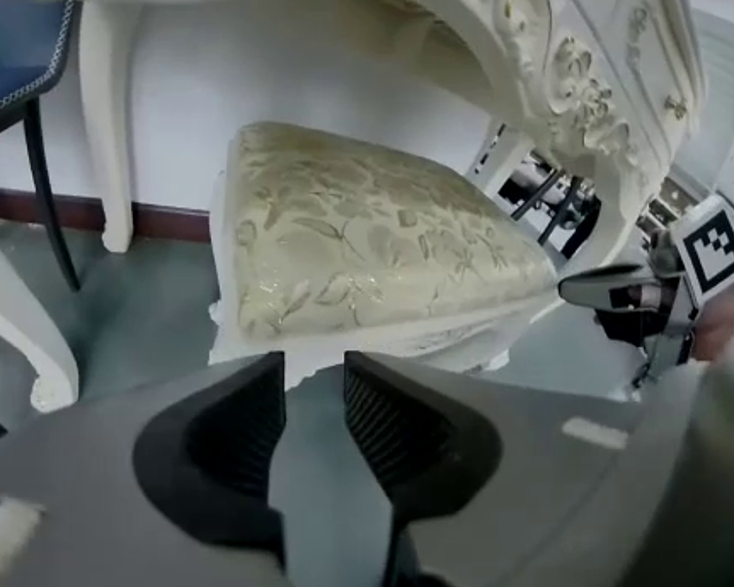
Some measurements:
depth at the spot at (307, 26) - 27.7 cm
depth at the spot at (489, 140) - 62.9 cm
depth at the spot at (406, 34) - 28.8 cm
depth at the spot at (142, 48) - 19.0 cm
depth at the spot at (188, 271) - 50.6 cm
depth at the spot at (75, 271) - 34.6 cm
